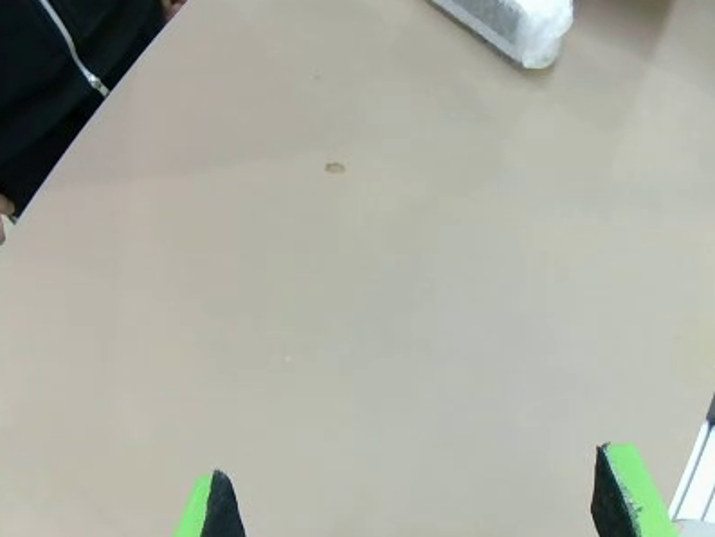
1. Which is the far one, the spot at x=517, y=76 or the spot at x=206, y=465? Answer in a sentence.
The farther one is the spot at x=517, y=76.
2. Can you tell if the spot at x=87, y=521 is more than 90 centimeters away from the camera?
no
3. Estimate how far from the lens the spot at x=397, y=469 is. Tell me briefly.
Close to 45.0 centimeters.
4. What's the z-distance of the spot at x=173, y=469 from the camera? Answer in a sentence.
The depth is 45.9 centimeters.
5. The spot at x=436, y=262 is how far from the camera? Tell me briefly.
Roughly 50.5 centimeters.
